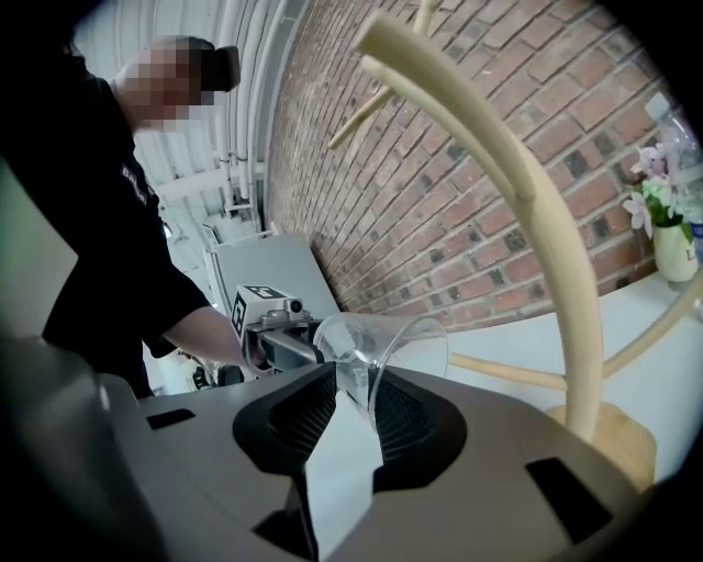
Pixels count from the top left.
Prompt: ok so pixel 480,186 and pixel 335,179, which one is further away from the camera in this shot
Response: pixel 335,179

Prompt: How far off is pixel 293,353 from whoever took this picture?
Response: 0.130m

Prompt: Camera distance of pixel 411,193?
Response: 0.414m

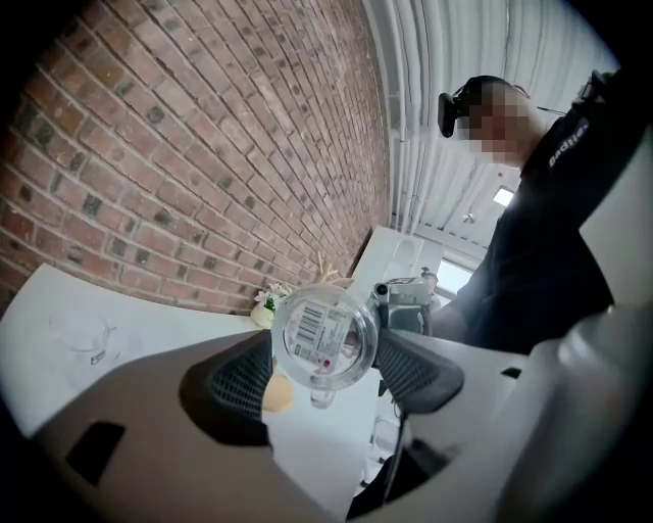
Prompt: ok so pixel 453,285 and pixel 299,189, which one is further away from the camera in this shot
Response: pixel 453,285

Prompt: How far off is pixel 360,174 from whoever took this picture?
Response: 1.062m

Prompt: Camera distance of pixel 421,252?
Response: 2.701m

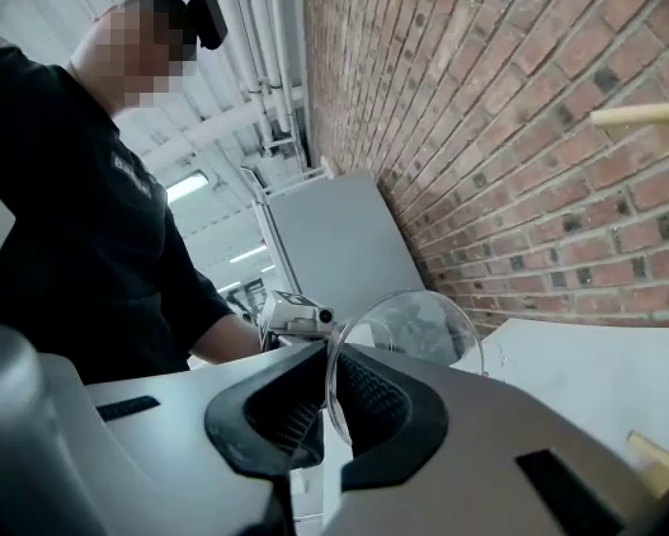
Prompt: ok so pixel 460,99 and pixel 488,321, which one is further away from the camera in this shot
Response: pixel 488,321

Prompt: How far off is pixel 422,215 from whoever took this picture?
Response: 0.714m

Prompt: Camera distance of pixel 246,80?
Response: 0.901m

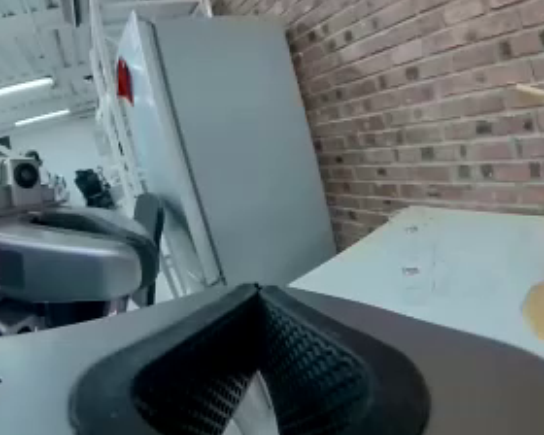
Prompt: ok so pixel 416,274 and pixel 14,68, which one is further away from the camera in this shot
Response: pixel 14,68

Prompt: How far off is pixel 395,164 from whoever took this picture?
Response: 0.902m

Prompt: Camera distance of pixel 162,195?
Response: 0.951m

